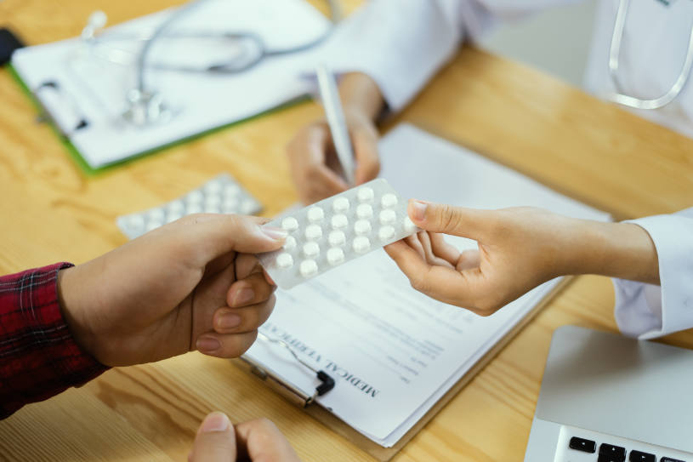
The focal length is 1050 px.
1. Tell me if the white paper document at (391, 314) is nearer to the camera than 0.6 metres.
No
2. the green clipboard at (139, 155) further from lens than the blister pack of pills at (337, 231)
Yes
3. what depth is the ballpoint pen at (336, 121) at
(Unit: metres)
0.889 metres
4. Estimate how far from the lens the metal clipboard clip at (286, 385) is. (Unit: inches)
29.7 inches
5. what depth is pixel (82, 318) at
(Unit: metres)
0.733 metres
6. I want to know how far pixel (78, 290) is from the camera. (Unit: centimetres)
73.1 centimetres
